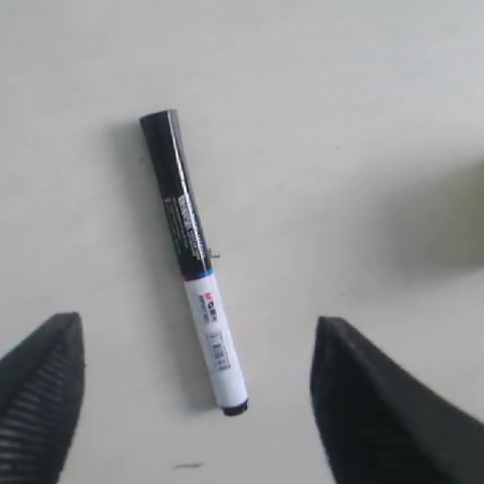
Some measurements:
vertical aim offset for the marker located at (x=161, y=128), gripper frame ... 3cm up.
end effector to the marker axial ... 12cm.
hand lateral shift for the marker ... 2cm left.
